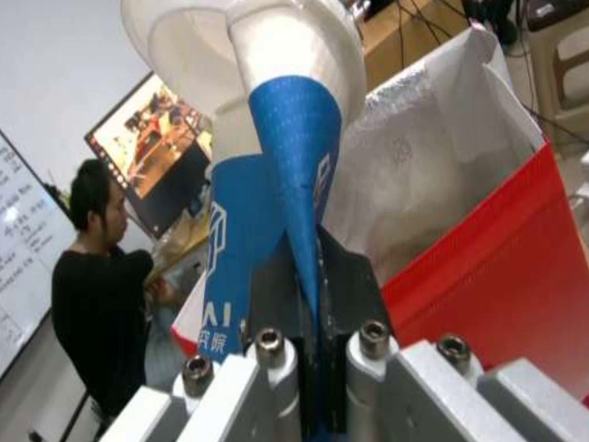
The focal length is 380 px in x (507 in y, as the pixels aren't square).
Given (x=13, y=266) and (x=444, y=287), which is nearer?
(x=444, y=287)

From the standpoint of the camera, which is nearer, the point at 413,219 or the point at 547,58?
the point at 413,219

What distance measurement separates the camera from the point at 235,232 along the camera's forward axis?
0.16 meters

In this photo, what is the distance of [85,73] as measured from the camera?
293.7 centimetres

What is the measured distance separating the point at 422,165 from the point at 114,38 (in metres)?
3.62

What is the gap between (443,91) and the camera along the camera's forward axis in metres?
0.37

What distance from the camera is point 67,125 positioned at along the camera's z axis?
8.767 ft

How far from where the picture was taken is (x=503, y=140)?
14.59 inches

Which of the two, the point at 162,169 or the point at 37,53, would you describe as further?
the point at 37,53

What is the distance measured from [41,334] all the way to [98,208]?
128.7cm

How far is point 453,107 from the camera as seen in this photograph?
37.2cm

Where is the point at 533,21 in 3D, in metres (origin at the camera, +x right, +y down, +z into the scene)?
(0.894, -0.563, 1.437)

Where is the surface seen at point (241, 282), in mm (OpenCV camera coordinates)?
(-22, 20, 156)

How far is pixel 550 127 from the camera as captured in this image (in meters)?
1.60

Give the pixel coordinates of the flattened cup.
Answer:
(273, 148)

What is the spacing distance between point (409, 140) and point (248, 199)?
280mm

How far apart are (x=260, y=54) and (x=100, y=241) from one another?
5.100 feet

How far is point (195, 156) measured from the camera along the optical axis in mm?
1358
